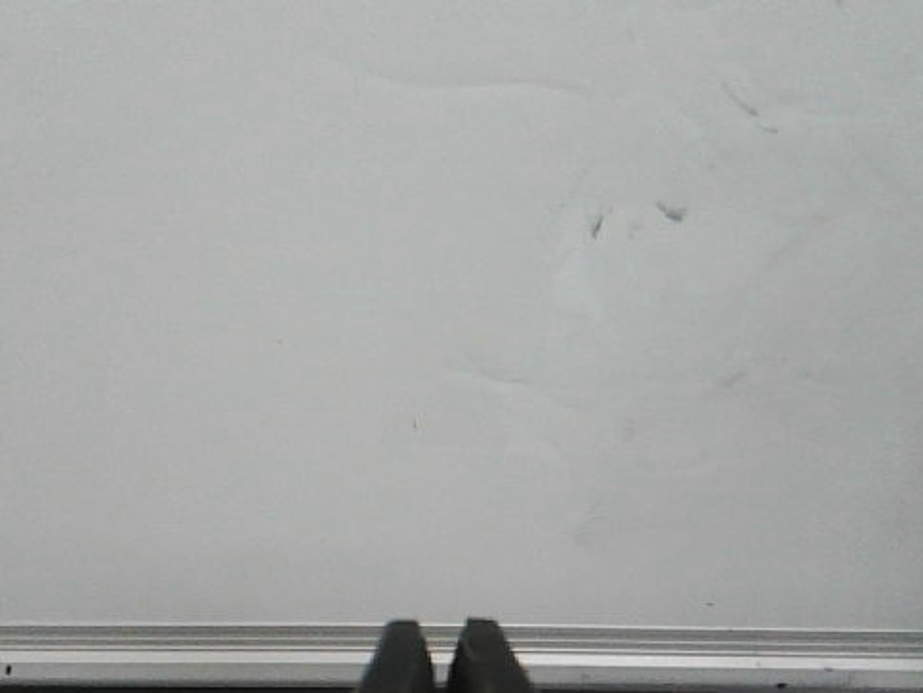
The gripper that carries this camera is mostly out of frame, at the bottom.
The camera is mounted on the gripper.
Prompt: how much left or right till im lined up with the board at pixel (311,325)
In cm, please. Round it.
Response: 3 to the left

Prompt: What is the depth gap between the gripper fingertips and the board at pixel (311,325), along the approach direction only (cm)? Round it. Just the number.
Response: 13

